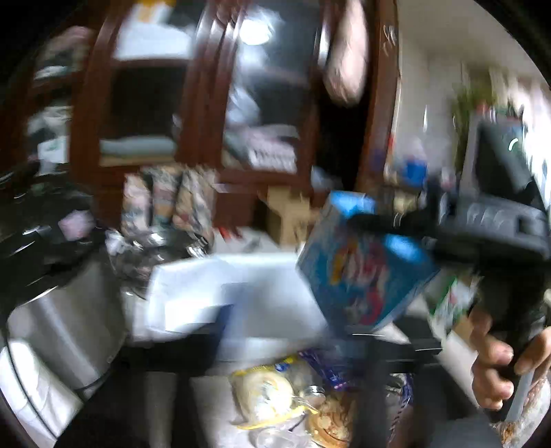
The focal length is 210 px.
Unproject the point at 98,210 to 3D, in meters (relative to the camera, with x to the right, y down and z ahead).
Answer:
(-0.559, -0.077, 0.480)

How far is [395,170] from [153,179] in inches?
57.25

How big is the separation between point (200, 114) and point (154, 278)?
0.480 m

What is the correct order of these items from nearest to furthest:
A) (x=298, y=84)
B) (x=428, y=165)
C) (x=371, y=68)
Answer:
1. (x=371, y=68)
2. (x=298, y=84)
3. (x=428, y=165)

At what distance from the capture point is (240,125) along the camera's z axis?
24.32 inches

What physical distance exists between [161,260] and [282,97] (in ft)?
2.057

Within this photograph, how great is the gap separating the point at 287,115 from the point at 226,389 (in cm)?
76.6

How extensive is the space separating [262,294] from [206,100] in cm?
54.8

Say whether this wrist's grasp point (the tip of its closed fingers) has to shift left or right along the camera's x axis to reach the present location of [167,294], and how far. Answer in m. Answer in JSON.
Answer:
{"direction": "left", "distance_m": 0.178}

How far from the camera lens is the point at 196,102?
0.492 meters

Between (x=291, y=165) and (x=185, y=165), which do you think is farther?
(x=291, y=165)

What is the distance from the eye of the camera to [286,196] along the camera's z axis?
737mm

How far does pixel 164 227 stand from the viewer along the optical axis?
47.4 centimetres

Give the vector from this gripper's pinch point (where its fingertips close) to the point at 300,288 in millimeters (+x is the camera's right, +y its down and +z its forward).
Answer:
(41, 68, 269)

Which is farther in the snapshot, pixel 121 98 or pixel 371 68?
pixel 371 68

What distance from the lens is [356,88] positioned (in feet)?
1.677

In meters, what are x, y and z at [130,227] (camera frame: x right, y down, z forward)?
(-0.369, -0.020, 0.433)

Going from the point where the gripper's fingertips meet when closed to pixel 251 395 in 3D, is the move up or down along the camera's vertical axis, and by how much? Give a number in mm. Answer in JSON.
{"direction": "down", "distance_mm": 151}

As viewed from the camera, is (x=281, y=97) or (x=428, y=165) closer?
(x=281, y=97)

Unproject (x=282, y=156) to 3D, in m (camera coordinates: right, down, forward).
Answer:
(0.013, -0.274, 0.707)

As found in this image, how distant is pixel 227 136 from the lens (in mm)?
609

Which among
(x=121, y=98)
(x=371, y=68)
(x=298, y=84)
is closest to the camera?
(x=121, y=98)

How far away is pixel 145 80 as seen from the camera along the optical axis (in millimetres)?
405

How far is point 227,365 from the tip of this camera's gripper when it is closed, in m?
0.215

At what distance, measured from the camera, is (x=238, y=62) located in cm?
50.9

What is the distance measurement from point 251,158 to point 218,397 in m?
0.651

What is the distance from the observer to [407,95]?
1214 millimetres
